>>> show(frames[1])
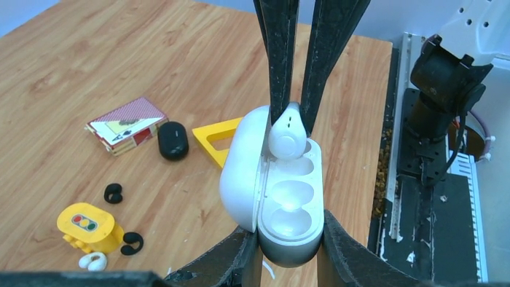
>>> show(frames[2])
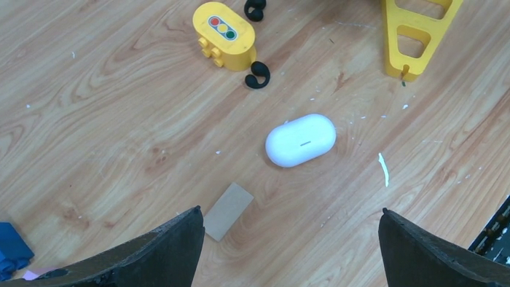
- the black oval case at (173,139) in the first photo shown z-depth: 42.9 centimetres
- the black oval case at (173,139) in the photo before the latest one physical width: 3.8 centimetres
